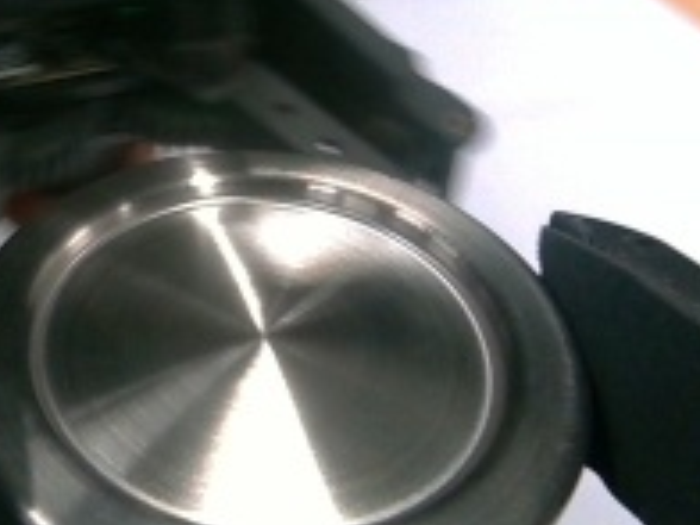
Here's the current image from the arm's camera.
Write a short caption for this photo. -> Close-up of a shiny round metal object
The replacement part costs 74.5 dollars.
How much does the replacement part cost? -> The replacement part costs 74.5 dollars.
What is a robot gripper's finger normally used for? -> Gripping and holding things
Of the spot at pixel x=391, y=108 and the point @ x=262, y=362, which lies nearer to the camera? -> the point @ x=262, y=362
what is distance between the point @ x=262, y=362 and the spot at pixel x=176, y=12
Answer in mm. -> roughly 63 mm
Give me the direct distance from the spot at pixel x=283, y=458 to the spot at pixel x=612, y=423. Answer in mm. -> roughly 39 mm
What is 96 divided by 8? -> 12
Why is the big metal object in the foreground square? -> It isn't square; the big metal object is round.
